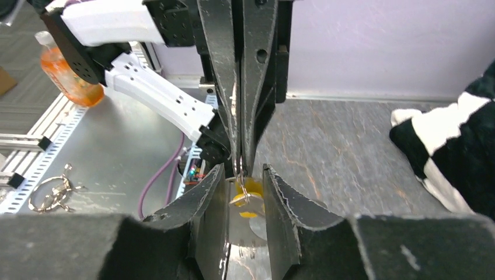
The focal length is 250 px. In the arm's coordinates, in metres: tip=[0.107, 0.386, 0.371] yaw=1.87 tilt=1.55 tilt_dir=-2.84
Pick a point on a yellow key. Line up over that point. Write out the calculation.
Yellow key: pixel (252, 188)
Where the gripper would land: (246, 194)
Gap right in the image ≈ 0.005 m
Gap up in the image ≈ 0.005 m
Image right, in the arm's axes = (cos(yaw), sin(yaw)) = (cos(1.87), sin(1.87)) = (-0.295, 0.956)
Image up, in the arm's axes = (-sin(yaw), cos(yaw)) = (-0.956, -0.295)
Move = gap right × image right + gap up × image up = 0.005 × (-0.295, 0.956) + 0.005 × (-0.956, -0.295) = (-0.006, 0.003) m
Target = tip + move = (0.107, 0.386) + (-0.006, 0.003) = (0.101, 0.389) m
Length of the move = √((-0.006)² + 0.003²) = 0.007 m
Lined up already (within 0.02 m)? 0.007 < 0.02, so yes
